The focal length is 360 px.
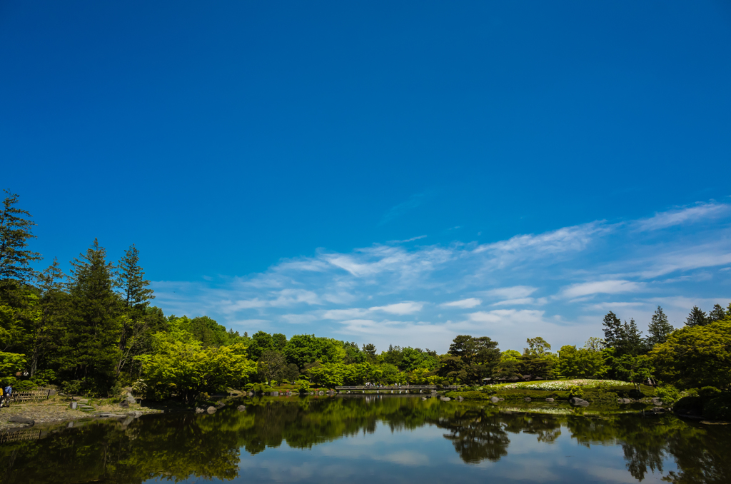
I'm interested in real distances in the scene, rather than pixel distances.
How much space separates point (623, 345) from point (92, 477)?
66890 mm

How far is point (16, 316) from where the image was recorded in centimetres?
3030

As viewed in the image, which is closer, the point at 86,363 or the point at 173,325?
the point at 86,363

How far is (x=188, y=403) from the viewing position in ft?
114

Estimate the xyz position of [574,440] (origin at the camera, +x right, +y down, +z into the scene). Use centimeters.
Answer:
(1171, 1115, 2000)

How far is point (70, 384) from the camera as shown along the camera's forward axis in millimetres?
31969

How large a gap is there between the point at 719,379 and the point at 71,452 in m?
39.7

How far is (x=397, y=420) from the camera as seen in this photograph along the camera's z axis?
29.1 meters

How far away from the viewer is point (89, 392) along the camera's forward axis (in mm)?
32875

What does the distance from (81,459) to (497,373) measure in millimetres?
54301

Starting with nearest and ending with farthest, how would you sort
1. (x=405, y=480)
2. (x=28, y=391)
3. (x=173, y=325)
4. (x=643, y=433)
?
(x=405, y=480)
(x=643, y=433)
(x=28, y=391)
(x=173, y=325)

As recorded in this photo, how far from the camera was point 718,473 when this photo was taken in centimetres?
1292

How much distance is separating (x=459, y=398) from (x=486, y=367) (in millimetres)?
8792

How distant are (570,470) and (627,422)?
16966 millimetres

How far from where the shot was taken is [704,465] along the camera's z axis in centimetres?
1402

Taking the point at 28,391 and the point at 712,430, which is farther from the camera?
the point at 28,391

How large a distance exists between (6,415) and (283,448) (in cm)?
1835

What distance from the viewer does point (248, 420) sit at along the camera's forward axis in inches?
1123

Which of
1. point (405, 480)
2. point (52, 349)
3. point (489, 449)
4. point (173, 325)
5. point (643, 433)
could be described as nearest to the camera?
point (405, 480)

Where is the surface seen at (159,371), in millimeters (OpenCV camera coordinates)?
(-18514, 11648, 32062)

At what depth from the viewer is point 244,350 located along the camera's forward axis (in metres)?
47.3

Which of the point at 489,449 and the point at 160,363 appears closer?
the point at 489,449

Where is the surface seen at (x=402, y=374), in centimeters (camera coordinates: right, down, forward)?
(809, 2912, 7844)
